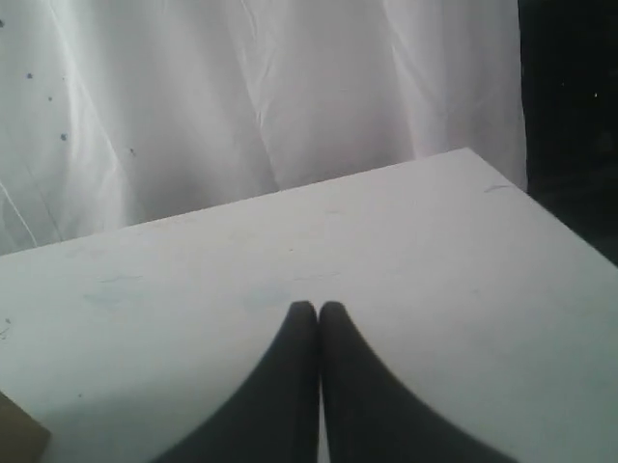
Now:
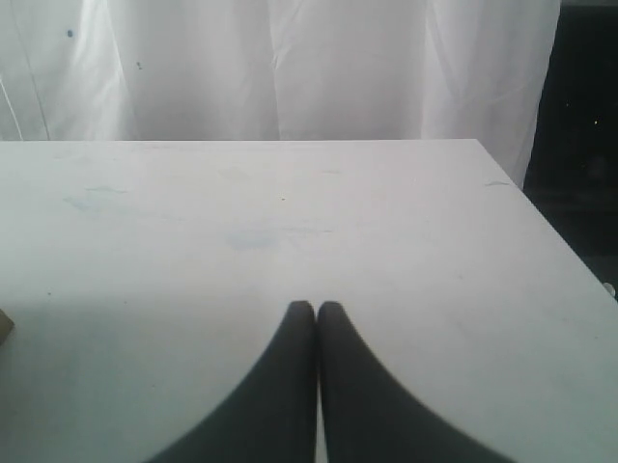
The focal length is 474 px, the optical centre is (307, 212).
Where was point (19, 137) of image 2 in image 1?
[35, 243]
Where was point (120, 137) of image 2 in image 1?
[127, 223]
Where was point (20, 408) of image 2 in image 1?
out of view
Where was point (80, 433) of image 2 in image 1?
out of view
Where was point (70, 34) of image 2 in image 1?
[63, 137]
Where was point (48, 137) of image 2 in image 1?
[61, 237]
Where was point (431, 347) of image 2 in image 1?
[460, 371]
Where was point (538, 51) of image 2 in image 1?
[507, 50]
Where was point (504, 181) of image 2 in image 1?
[504, 184]
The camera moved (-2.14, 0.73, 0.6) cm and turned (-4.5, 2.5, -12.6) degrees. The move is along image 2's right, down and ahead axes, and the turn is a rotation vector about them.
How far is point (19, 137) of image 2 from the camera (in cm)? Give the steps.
Match in image 1: (35, 243)
Lens distortion: small
Corrected for the turn = (35, 243) rotated by (4.5, -2.5, 12.6) degrees = (10, 142)
Disparity in x = 10 - 19 = -9 px, too small to triangulate
Depth ≈ 83.2 cm
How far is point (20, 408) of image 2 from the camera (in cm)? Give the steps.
Match in image 1: out of view, so can't triangulate
Depth ≈ 31.3 cm
